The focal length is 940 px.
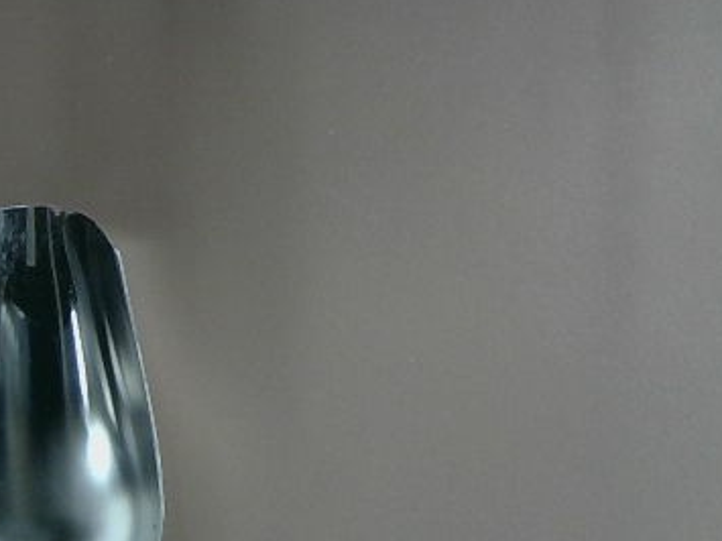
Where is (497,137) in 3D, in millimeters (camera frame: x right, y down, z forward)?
(47, -46, 325)

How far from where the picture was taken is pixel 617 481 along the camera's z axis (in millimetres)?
343

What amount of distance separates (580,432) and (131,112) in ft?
0.64

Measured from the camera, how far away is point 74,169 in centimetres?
32.2

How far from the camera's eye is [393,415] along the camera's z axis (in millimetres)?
337

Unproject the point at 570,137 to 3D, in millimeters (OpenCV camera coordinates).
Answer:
(73, -46, 325)

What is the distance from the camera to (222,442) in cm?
33.8

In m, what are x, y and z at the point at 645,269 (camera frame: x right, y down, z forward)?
(0.101, 0.000, 0.332)

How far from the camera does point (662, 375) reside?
338 millimetres

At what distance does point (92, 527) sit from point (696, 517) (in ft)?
0.70

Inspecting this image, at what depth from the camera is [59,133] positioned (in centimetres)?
32.0

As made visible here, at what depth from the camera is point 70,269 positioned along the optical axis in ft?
1.03

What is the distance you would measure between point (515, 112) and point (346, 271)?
0.08m

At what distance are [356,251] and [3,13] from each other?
0.14m

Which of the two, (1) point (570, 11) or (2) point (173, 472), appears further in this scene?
(2) point (173, 472)

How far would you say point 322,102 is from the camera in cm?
32.1

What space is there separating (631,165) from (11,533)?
0.24m

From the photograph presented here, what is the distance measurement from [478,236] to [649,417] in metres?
0.09

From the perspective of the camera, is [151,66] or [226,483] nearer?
[151,66]

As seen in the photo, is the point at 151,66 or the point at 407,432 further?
the point at 407,432

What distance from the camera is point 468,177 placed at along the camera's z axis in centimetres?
32.6
